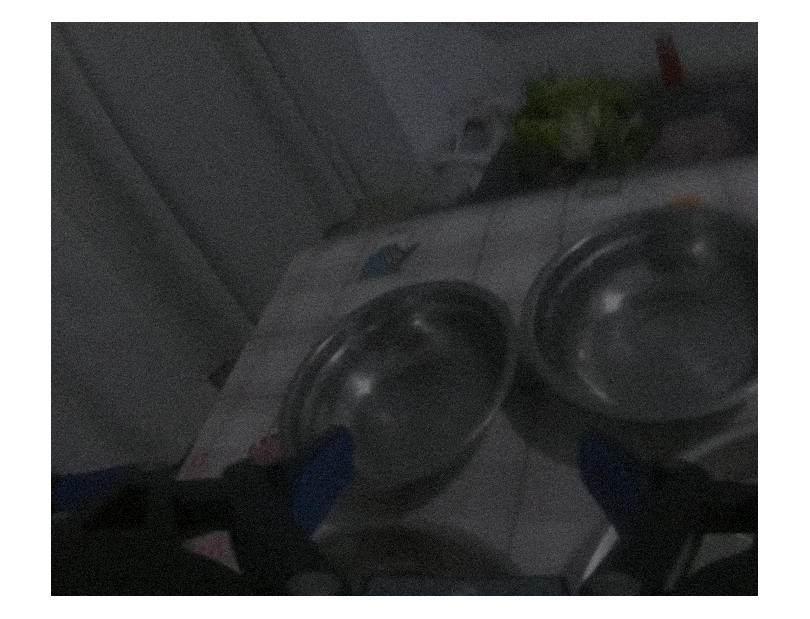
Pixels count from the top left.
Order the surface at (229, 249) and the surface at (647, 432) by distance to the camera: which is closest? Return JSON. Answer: {"estimate": "surface at (647, 432)"}
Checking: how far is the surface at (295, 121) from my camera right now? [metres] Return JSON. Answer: {"estimate_m": 1.64}
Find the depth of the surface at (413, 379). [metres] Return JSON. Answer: {"estimate_m": 0.36}
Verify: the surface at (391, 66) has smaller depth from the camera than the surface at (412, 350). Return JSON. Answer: {"estimate": false}
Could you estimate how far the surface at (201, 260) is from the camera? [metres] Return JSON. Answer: {"estimate_m": 1.36}
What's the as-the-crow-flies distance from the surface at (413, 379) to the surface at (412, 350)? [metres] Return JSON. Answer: {"estimate_m": 0.02}
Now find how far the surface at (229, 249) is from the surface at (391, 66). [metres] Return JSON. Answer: {"estimate_m": 0.83}
